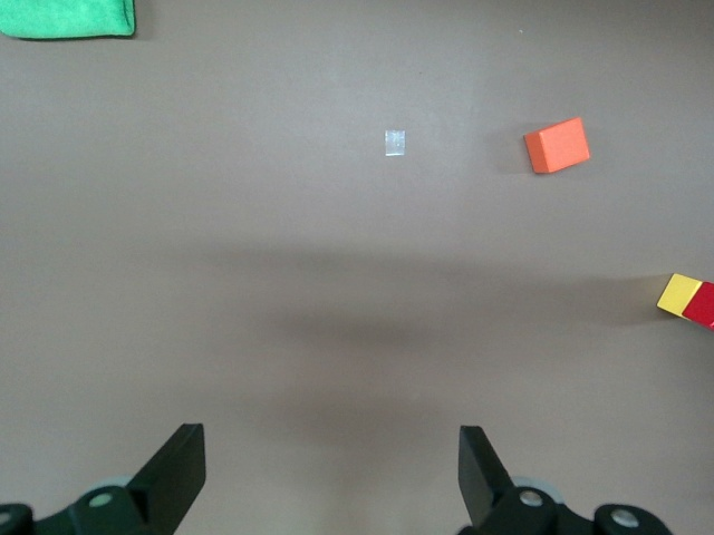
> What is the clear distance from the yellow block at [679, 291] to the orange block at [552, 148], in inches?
8.4
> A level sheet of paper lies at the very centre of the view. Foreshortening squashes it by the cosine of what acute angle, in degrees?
12
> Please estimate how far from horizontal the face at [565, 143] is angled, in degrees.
2
